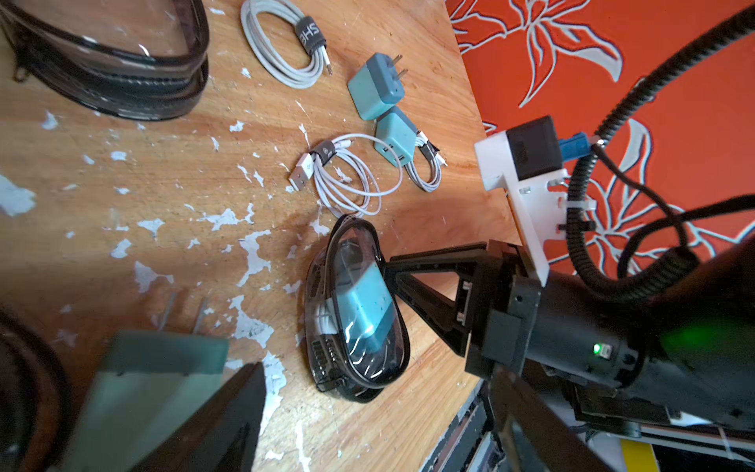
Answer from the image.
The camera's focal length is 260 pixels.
**Question:** Estimate how much forward motion is left before the fingertips come level with the filled pouch @ 355,315.
**Answer:** 5.4 cm

**Question:** right of the claw: the filled pouch @ 355,315?
**Answer:** No

